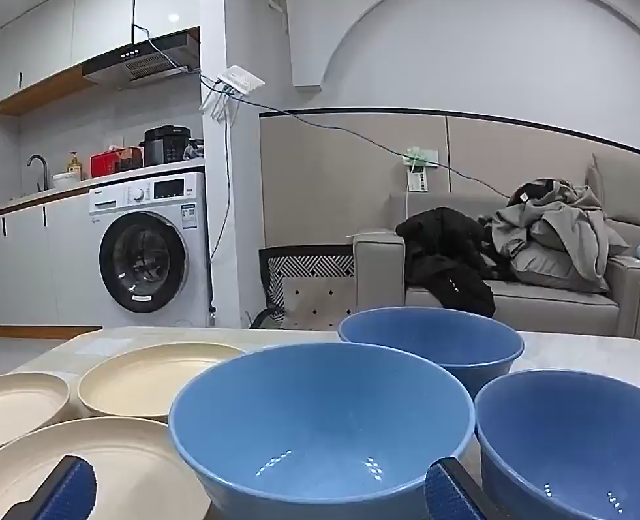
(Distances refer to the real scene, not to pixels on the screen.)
The distance from the spot at pixel (417, 149) to the spot at pixel (45, 331) is 250 centimeters.
The spot at pixel (34, 38) lies at a distance from the spot at pixel (307, 310) of about 271 centimeters.
The spot at pixel (234, 86) and the spot at pixel (477, 169) sit about 137 centimeters from each other.
The depth offset of the spot at pixel (417, 149) relative to the spot at pixel (234, 86) is 52 centimeters.
By my estimate, the spot at pixel (307, 310) is 236 centimeters from the camera.
From the viewpoint of this photo, the spot at pixel (34, 38) is 196 centimeters away.
In this image, the depth of the spot at pixel (136, 115) is roughly 235 centimeters.
